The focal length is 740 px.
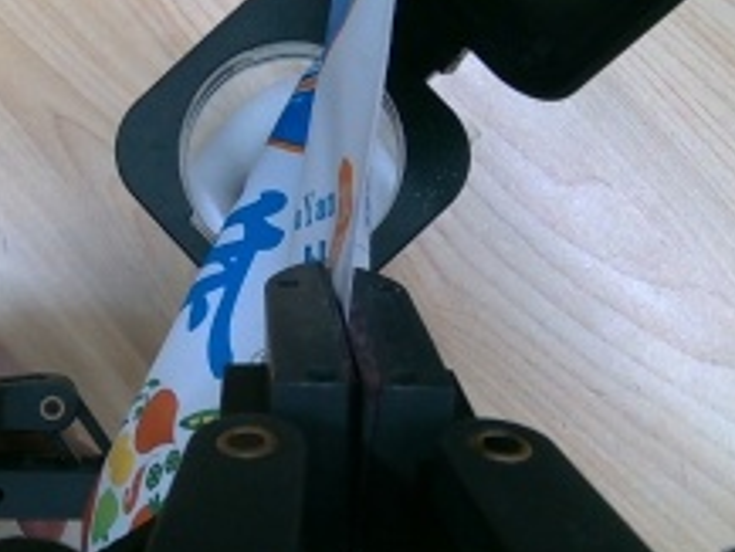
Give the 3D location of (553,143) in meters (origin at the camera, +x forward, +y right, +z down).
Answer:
(0.278, 0.066, -0.047)

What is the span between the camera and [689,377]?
27.7 centimetres

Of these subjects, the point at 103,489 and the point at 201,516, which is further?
the point at 103,489

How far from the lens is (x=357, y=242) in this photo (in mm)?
109

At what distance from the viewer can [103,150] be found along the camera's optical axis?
261 mm

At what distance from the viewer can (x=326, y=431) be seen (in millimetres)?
80

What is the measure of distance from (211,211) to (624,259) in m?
0.16

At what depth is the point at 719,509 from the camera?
0.28 meters

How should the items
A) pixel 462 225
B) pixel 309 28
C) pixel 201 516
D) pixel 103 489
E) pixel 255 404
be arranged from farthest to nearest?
1. pixel 462 225
2. pixel 309 28
3. pixel 103 489
4. pixel 255 404
5. pixel 201 516

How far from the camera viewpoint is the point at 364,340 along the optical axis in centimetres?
8.9

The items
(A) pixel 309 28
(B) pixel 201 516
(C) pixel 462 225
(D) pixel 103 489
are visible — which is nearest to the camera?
(B) pixel 201 516

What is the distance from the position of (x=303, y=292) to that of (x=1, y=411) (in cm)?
7.3

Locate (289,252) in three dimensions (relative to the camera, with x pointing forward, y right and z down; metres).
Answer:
(0.142, -0.015, -0.005)

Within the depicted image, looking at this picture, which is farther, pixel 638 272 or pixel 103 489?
pixel 638 272

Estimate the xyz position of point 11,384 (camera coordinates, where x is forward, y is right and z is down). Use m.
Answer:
(0.137, -0.070, 0.021)

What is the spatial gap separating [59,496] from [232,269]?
5.7cm

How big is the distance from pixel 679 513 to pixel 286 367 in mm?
237

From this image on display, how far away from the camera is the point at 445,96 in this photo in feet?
0.90

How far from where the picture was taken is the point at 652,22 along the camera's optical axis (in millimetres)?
137

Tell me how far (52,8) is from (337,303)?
22.1 cm

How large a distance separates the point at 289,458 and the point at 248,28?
5.62 inches

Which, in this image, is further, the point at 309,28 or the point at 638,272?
the point at 638,272

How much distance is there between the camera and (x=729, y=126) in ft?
0.93
